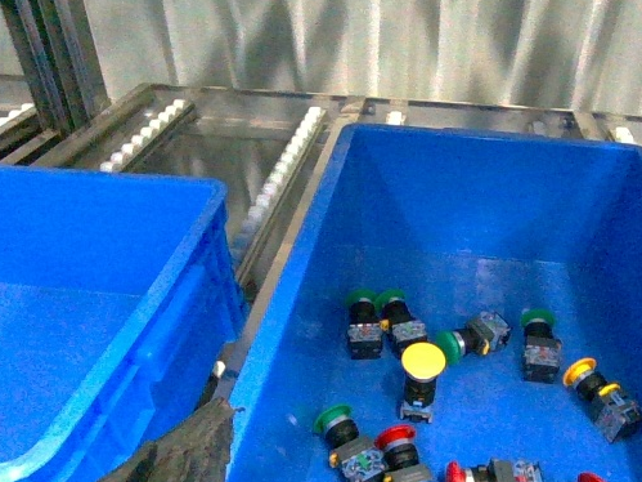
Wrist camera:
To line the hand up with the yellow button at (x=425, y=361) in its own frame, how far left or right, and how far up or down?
Right 0.9 in / down 8.8 in
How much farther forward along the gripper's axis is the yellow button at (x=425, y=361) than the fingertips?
Approximately 12.9 in
